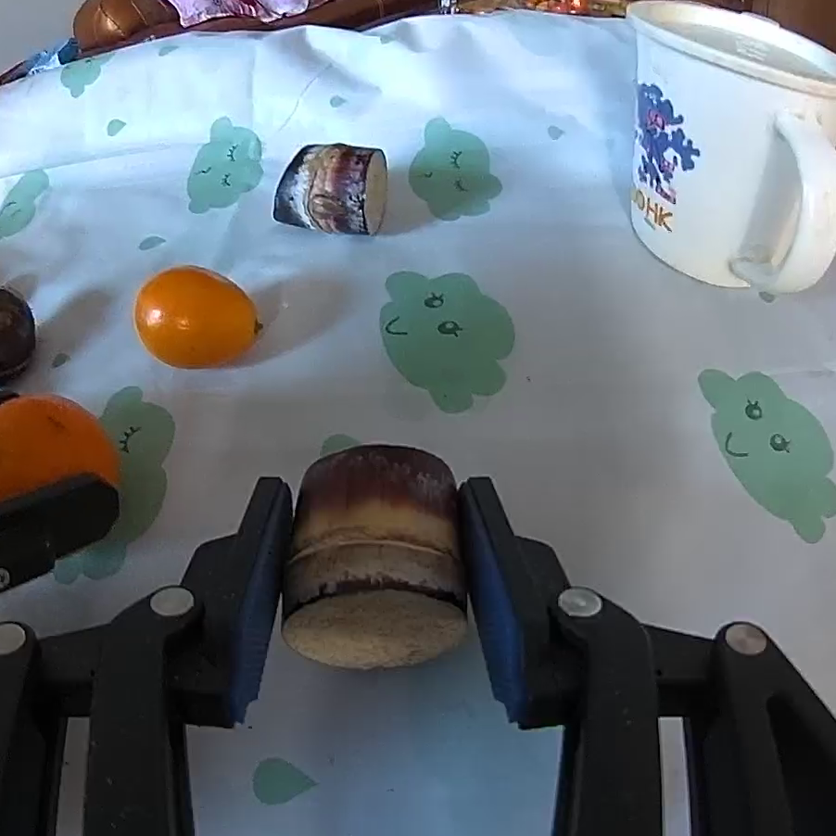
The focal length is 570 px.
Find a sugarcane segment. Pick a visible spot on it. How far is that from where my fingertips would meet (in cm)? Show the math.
Where the fingertips would meet: pixel (375, 504), depth ≈ 12.9 cm
Sugarcane segment: pixel (375, 567), depth ≈ 9.2 cm
Ahead = object depth - fingertip depth = 9.2 - 12.9 = -3.7 cm
Right of the fingertips ≈ 0.0 cm
Down from the fingertips ≈ 0.1 cm
Total distance = √(ahead² + right² + down²) = √((-3.7)² + 0.0² + 0.1²) = 3.7 cm
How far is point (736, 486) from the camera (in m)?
0.136
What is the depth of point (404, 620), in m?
0.094
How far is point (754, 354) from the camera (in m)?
0.169
